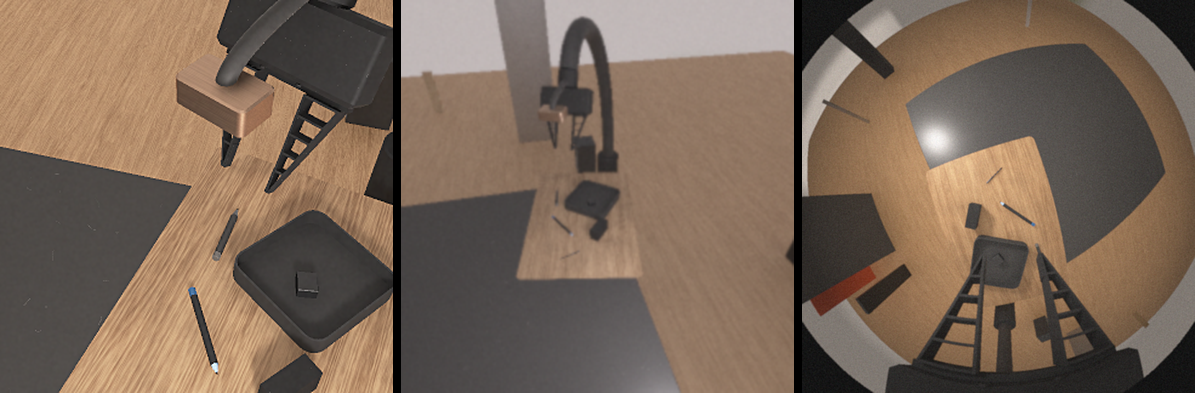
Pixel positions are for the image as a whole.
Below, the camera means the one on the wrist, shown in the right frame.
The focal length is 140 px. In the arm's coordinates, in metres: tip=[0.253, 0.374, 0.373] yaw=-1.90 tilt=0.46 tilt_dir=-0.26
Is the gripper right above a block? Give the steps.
Block: at (973, 215)
Going straight down, the gripper lands at: (1006, 209)
Error right in the image: about -0.088 m
Error up in the image: about -0.010 m
Image right, in the arm's axes = (cos(yaw), sin(yaw)) = (cos(-1.90), sin(-1.90)) = (-0.323, -0.946)
Image up, in the arm's axes = (-sin(yaw), cos(yaw)) = (0.946, -0.323)
Move = error right * image right + error up * image up = -0.088 * (-0.323, -0.946) + (-0.010) * (0.946, -0.323) = (0.019, 0.086) m
Goal = tip + move = (0.253, 0.374) + (0.019, 0.086) = (0.272, 0.460) m
Distance to move = sqrt(0.019^2 + 0.086^2) = 0.088 m
Lined up (within 0.02 m)? 0.088 >= 0.02, so no
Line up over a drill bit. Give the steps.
Drill bit: at (994, 175)
Going straight down, the gripper lands at: (1006, 209)
Error right in the image: about -0.035 m
Error up in the image: about 0.096 m
Image right, in the arm's axes = (cos(yaw), sin(yaw)) = (cos(-1.90), sin(-1.90)) = (-0.323, -0.946)
Image up, in the arm's axes = (-sin(yaw), cos(yaw)) = (0.946, -0.323)
Move = error right * image right + error up * image up = -0.035 * (-0.323, -0.946) + 0.096 * (0.946, -0.323) = (0.102, 0.002) m
Goal = tip + move = (0.253, 0.374) + (0.102, 0.002) = (0.355, 0.376) m
Distance to move = sqrt(0.102^2 + 0.002^2) = 0.102 m
Lined up already (within 0.02 m)? 0.102 >= 0.02, so no
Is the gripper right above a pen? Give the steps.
Pen: at (1017, 214)
Going straight down, the gripper lands at: (1006, 209)
Error right in the image: about 0.030 m
Error up in the image: about -0.011 m
Image right, in the arm's axes = (cos(yaw), sin(yaw)) = (cos(-1.90), sin(-1.90)) = (-0.323, -0.946)
Image up, in the arm's axes = (-sin(yaw), cos(yaw)) = (0.946, -0.323)
Move = error right * image right + error up * image up = 0.030 * (-0.323, -0.946) + (-0.011) * (0.946, -0.323) = (-0.020, -0.025) m
Goal = tip + move = (0.253, 0.374) + (-0.020, -0.025) = (0.233, 0.349) m
Distance to move = sqrt((-0.020)^2 + (-0.025)^2) = 0.032 m
Lined up (within 0.02 m)? 0.032 >= 0.02, so no
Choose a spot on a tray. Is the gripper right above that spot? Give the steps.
Tray: at (1007, 268)
Going straight down, the gripper lands at: (1006, 209)
Error right in the image: about 0.002 m
Error up in the image: about -0.184 m
Image right, in the arm's axes = (cos(yaw), sin(yaw)) = (cos(-1.90), sin(-1.90)) = (-0.323, -0.946)
Image up, in the arm's axes = (-sin(yaw), cos(yaw)) = (0.946, -0.323)
Move = error right * image right + error up * image up = 0.002 * (-0.323, -0.946) + (-0.184) * (0.946, -0.323) = (-0.175, 0.058) m
Goal = tip + move = (0.253, 0.374) + (-0.175, 0.058) = (0.078, 0.432) m
Distance to move = sqrt((-0.175)^2 + 0.058^2) = 0.184 m
Lined up (within 0.02 m)? 0.184 >= 0.02, so no
